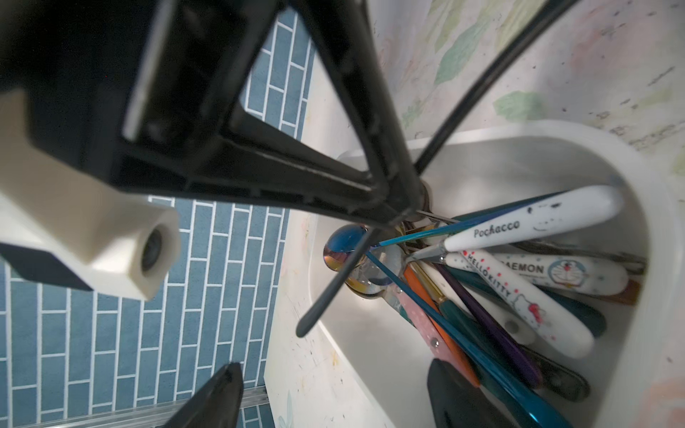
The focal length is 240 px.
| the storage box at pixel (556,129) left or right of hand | right |
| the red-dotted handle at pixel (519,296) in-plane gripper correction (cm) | right 8.6 / up 1.1 |
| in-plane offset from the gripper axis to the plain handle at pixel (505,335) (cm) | right 9.3 / down 2.0 |
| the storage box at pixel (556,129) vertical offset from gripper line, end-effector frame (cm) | up 7.8 |
